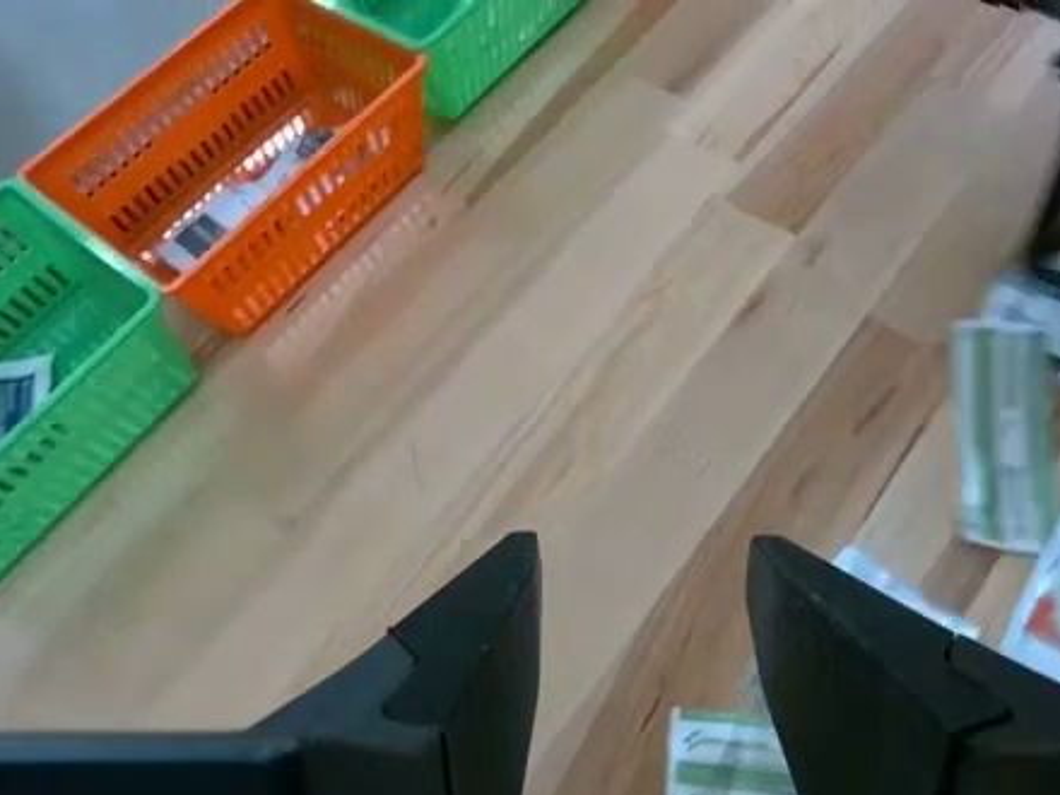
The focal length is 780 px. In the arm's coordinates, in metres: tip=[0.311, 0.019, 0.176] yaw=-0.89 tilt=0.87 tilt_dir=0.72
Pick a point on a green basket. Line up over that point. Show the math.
Green basket: at (10, 290)
Where the gripper would land: (635, 755)
Error right in the image ≈ -0.271 m
Error up in the image ≈ 0.190 m
Image right, in the arm's axes = (cos(yaw), sin(yaw)) = (cos(-0.89), sin(-0.89)) = (0.629, -0.777)
Image up, in the arm's axes = (-sin(yaw), cos(yaw)) = (0.777, 0.629)
Move = error right × image right + error up × image up = -0.271 × (0.629, -0.777) + 0.190 × (0.777, 0.629) = (-0.023, 0.330) m
New position = tip + move = (0.311, 0.019) + (-0.023, 0.330) = (0.288, 0.349) m
Distance to move = √((-0.023)² + 0.330²) = 0.331 m
Lined up before moving (within 0.02 m)? 0.331 ≥ 0.02, so no
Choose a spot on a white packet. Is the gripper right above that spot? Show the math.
White packet: at (1000, 369)
Where the gripper would land: (635, 755)
Error right in the image ≈ 0.146 m
Error up in the image ≈ 0.137 m
Image right, in the arm's axes = (cos(yaw), sin(yaw)) = (cos(-0.89), sin(-0.89)) = (0.629, -0.777)
Image up, in the arm's axes = (-sin(yaw), cos(yaw)) = (0.777, 0.629)
Move = error right × image right + error up × image up = 0.146 × (0.629, -0.777) + 0.137 × (0.777, 0.629) = (0.198, -0.027) m
New position = tip + move = (0.311, 0.019) + (0.198, -0.027) = (0.509, -0.008) m
Distance to move = √(0.198² + (-0.027)²) = 0.200 m
Lined up (within 0.02 m)? 0.200 ≥ 0.02, so no
